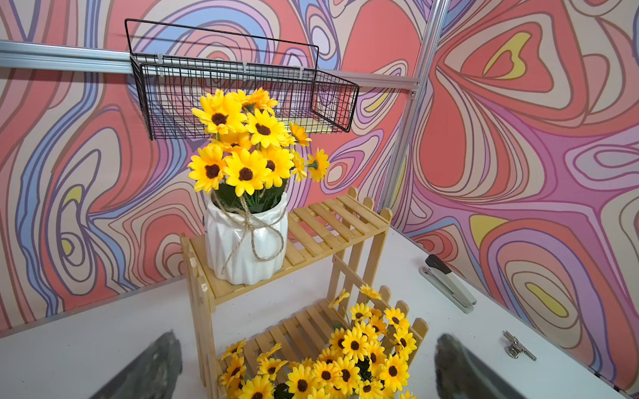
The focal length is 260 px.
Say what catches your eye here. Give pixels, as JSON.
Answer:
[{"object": "top shelf", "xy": [303, 243]}]

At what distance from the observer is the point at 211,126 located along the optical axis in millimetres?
177

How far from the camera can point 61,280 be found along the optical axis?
486mm

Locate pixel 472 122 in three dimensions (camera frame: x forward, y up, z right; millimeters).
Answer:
(755, 203, 426)

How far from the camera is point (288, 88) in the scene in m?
0.609

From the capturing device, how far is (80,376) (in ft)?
1.333

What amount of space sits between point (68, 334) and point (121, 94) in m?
0.437

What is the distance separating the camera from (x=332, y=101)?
71.7cm

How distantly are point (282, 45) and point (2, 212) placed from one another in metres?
0.594

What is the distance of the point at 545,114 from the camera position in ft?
2.065

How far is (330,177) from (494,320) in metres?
0.554

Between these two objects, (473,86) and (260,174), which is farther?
(473,86)

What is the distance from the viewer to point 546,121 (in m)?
0.630

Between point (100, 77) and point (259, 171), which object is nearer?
point (259, 171)

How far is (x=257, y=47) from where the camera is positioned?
54.6cm

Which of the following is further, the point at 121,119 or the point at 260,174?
the point at 121,119

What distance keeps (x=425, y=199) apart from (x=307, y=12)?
645 mm

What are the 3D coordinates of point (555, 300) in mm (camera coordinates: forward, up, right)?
(670, -235, 578)
